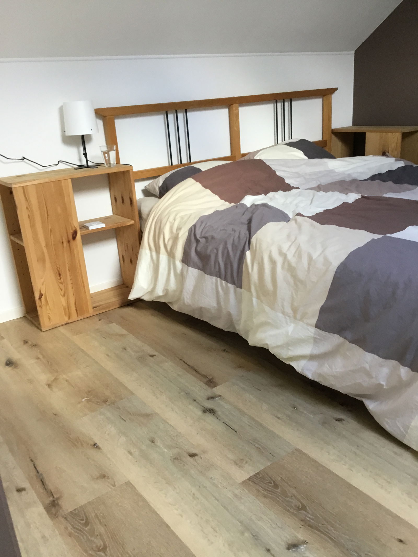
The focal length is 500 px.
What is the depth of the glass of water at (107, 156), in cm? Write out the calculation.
Edges: (108, 145), (108, 167)
Real span ~ 11.1 cm
Span in pixels = 167 - 145 = 22 px
Depth = focal length * real span / span in pixels = 500 * 11.1 / 22 = 252.3 cm
